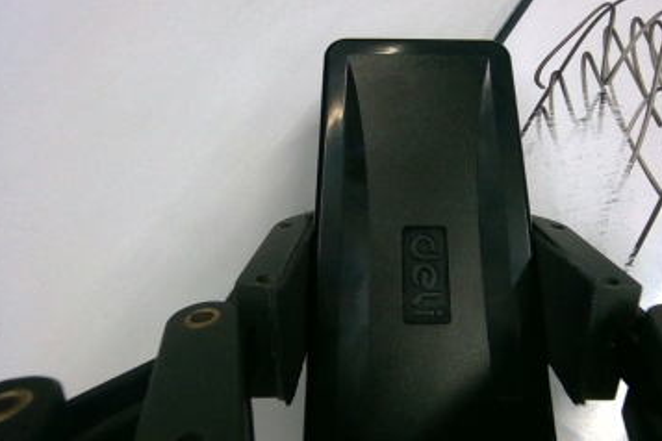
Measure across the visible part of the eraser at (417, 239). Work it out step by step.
Physical size ≈ 4.3 cm
Opposite edges: (318, 239), (529, 239)
Size in the image = 529 - 318 = 211 px
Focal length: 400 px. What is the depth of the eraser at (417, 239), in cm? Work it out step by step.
Distance from the camera = focal length · physical size / size in the image = 400 · 4.3 / 211 = 8.2 cm
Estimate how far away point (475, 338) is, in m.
0.075
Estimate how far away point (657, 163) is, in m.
0.124
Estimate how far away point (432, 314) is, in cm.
7.6
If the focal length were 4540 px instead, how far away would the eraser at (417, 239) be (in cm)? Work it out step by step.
Distance from the camera = focal length · physical size / size in the image = 4540 · 4.3 / 211 = 92.5 cm
